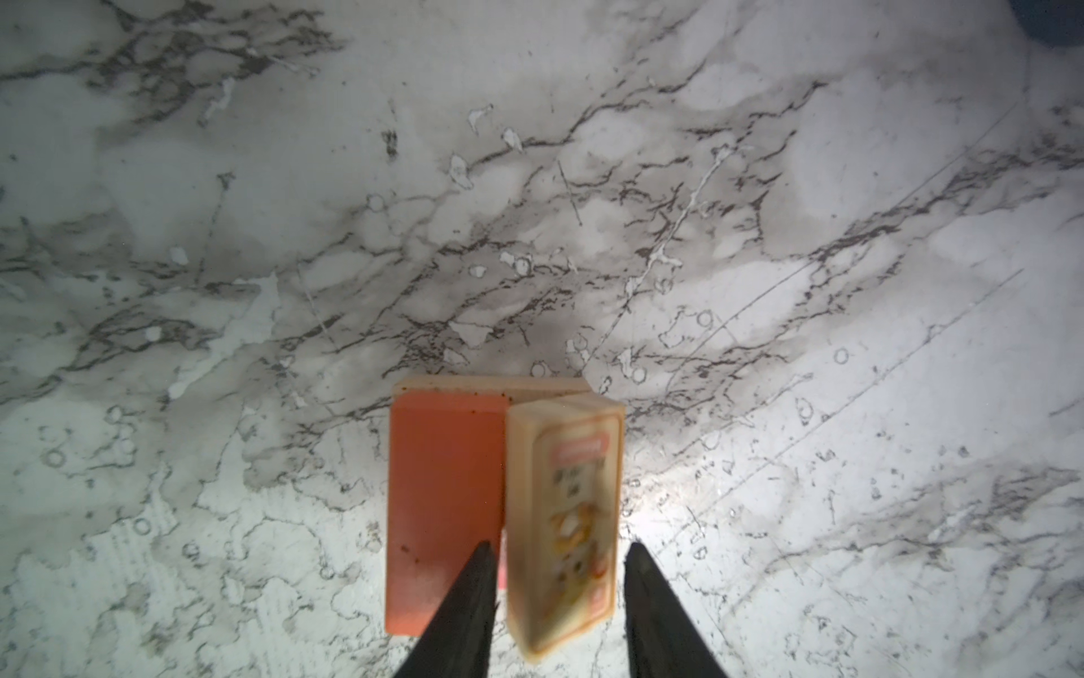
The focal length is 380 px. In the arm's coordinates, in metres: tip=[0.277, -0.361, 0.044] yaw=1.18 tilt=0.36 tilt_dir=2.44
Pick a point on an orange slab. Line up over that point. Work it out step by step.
Orange slab: pixel (446, 505)
Where the gripper would land: (554, 567)
Offset right in the image ~ -0.027 m
Offset up in the image ~ 0.011 m
Image right, in the arm's axes = (cos(yaw), sin(yaw)) = (cos(1.18), sin(1.18)) = (0.381, 0.925)
Image up, in the arm's axes = (-sin(yaw), cos(yaw)) = (-0.925, 0.381)
Move = offset right * image right + offset up * image up = -0.027 * (0.381, 0.925) + 0.011 * (-0.925, 0.381) = (-0.020, -0.021) m
New position = tip + move = (0.277, -0.361) + (-0.020, -0.021) = (0.257, -0.382) m
Distance to move = sqrt((-0.020)**2 + (-0.021)**2) = 0.029 m
Lined up before the move (within 0.02 m)? 0.029 >= 0.02, so no
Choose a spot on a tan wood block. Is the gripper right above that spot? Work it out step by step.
Tan wood block: pixel (562, 517)
Where the gripper would land: (554, 567)
Offset right in the image ~ 0.003 m
Offset up in the image ~ 0.011 m
Image right, in the arm's axes = (cos(yaw), sin(yaw)) = (cos(1.18), sin(1.18)) = (0.381, 0.925)
Image up, in the arm's axes = (-sin(yaw), cos(yaw)) = (-0.925, 0.381)
Move = offset right * image right + offset up * image up = 0.003 * (0.381, 0.925) + 0.011 * (-0.925, 0.381) = (-0.009, 0.007) m
New position = tip + move = (0.277, -0.361) + (-0.009, 0.007) = (0.268, -0.354) m
Distance to move = sqrt((-0.009)**2 + 0.007**2) = 0.011 m
Lined up (within 0.02 m)? 0.011 < 0.02, so yes
